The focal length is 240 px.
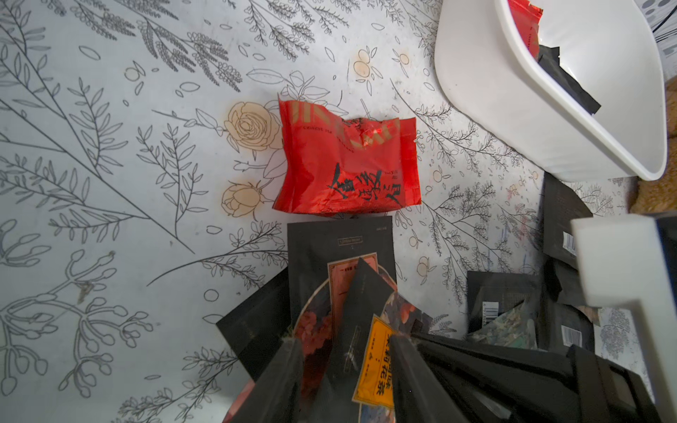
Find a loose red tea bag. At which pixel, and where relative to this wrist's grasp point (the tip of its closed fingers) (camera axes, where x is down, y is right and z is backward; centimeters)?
[348, 165], offset (-7.4, 0.3, -3.3)

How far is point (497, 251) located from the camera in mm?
213

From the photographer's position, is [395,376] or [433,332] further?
[433,332]

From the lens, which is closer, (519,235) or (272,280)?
(272,280)

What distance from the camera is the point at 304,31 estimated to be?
15.5cm

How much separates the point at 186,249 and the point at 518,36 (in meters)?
0.211

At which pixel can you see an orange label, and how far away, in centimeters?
(376, 362), 13.0 centimeters

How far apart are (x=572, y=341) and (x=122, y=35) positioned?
0.399 meters

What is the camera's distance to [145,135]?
115 mm

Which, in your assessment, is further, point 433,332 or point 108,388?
point 433,332

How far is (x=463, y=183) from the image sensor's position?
0.202 metres

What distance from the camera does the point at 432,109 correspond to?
0.643 feet

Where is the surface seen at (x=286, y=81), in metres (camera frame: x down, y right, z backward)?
(-0.077, -0.034, -0.147)

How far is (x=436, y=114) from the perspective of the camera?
197 millimetres

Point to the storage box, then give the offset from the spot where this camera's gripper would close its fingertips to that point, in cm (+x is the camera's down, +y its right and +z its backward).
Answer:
(475,91), offset (-13.6, 10.0, -8.2)

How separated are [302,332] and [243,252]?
5.0 cm

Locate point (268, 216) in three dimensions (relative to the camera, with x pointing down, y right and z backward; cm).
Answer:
(0.2, -4.2, -13.5)

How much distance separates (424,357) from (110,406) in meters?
0.159

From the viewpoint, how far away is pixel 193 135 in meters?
0.123

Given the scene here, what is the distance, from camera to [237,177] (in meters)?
0.130
